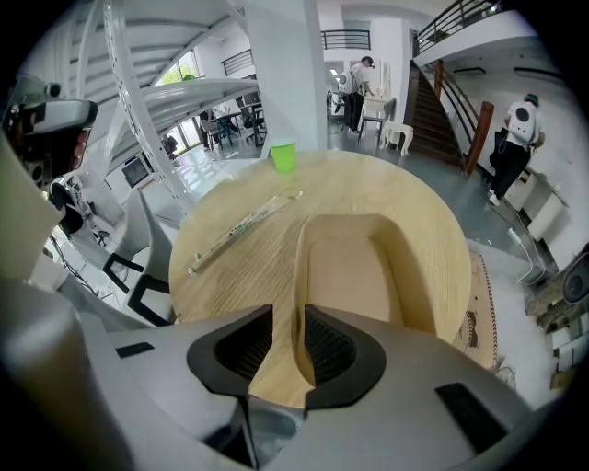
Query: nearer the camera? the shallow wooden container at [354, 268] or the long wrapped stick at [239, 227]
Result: The shallow wooden container is nearer.
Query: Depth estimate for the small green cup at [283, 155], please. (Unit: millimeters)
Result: Depth: 317 mm.
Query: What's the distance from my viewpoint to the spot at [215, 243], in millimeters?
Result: Around 216 mm.
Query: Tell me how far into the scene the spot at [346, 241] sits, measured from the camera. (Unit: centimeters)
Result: Maybe 17.2 cm.
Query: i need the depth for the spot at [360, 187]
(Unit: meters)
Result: I'd say 0.284 m.
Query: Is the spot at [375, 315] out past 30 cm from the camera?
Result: no
